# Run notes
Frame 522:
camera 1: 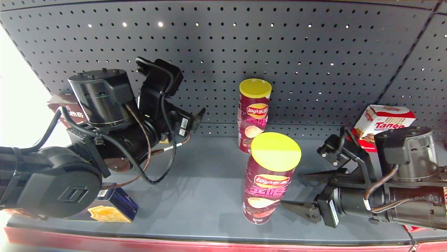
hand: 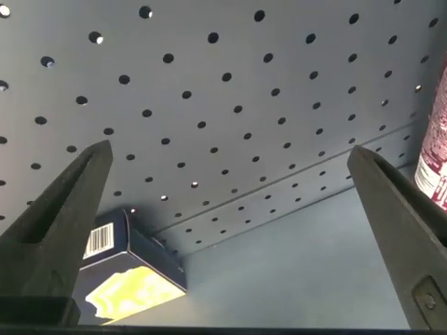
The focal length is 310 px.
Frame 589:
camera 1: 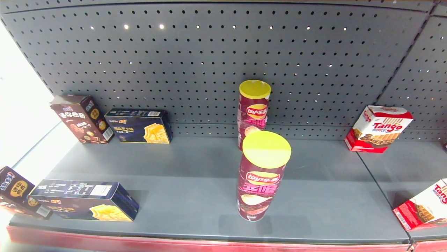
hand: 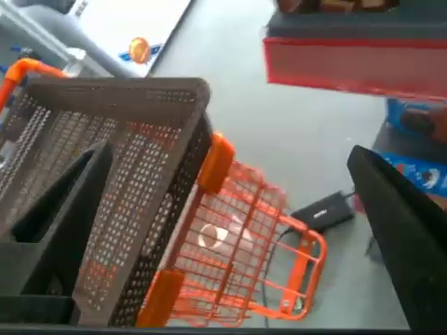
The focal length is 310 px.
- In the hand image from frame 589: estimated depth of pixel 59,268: 8.1 centimeters.
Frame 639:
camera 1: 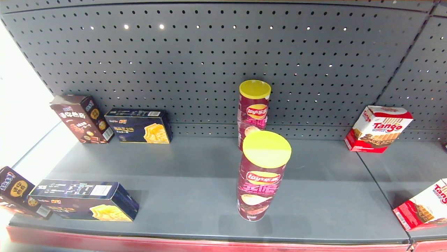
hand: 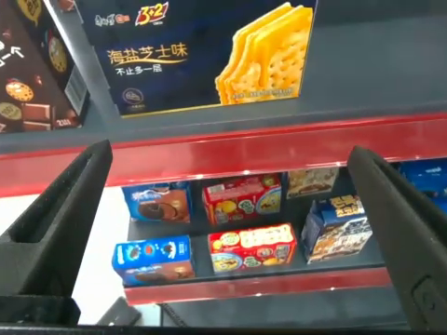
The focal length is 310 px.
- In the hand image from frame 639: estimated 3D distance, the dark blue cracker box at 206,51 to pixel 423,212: 17.5 centimeters.
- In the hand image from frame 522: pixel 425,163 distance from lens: 24.6 centimeters.
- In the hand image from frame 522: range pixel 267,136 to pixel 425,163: 13.0 centimeters.
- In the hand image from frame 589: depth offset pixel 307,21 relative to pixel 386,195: 13.7 centimeters.
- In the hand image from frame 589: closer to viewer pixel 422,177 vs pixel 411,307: Pixel 411,307.
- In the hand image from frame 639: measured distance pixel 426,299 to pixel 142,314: 100.7 centimeters.
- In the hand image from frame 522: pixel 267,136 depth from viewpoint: 22.1 centimeters.
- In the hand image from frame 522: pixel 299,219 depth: 29.7 centimeters.
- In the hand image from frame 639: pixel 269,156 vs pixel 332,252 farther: Pixel 332,252.
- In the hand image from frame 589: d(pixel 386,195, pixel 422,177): 45.8 centimeters.
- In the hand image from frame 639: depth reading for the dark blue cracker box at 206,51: 22.0 centimeters.
